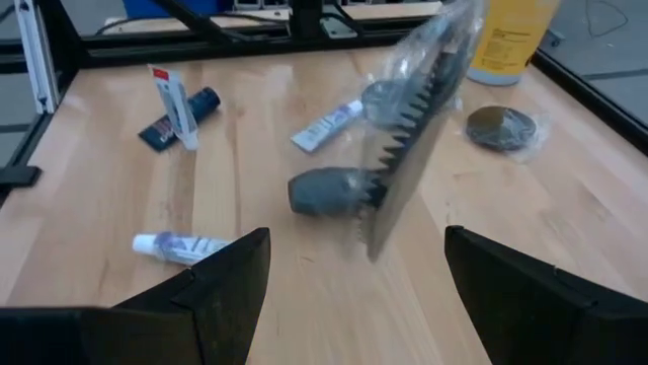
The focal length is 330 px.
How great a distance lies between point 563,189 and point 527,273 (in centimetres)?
36.2

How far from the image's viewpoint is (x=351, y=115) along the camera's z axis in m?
0.416

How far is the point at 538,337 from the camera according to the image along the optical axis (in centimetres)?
6.6

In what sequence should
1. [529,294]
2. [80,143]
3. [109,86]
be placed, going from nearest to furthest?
[529,294], [80,143], [109,86]

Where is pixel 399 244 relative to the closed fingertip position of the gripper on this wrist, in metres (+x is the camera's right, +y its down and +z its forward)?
(0.059, 0.038, 0.197)

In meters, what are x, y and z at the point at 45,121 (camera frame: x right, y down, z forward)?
(-0.356, -0.081, 0.412)

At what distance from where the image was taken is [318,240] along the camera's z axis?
30.7cm

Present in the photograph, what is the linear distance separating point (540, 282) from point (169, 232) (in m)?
0.284

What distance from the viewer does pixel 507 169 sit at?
0.375m

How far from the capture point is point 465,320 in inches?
10.25

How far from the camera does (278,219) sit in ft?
1.055

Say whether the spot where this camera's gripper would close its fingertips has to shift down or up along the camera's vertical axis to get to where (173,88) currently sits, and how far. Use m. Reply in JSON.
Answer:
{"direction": "up", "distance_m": 0.113}

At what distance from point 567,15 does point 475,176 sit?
138.93 inches

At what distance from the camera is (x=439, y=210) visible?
1.095ft

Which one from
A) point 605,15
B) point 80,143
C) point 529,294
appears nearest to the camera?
point 529,294

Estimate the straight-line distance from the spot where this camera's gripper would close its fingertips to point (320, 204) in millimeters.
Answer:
189

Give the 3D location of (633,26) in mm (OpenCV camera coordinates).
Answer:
(2605, -1331, 2750)

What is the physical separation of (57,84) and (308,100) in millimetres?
342

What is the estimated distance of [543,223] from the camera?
32.6cm

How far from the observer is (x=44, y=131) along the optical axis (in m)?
0.400

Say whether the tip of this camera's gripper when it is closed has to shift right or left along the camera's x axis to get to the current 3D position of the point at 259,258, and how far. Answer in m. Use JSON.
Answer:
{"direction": "left", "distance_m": 0.029}

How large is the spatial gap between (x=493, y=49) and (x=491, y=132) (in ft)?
0.451

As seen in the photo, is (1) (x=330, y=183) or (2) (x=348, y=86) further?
(2) (x=348, y=86)

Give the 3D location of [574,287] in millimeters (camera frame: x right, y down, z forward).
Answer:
(49, 20, 64)

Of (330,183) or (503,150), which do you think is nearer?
(330,183)

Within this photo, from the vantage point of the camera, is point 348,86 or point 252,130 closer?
point 252,130

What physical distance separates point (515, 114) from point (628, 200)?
0.160 m
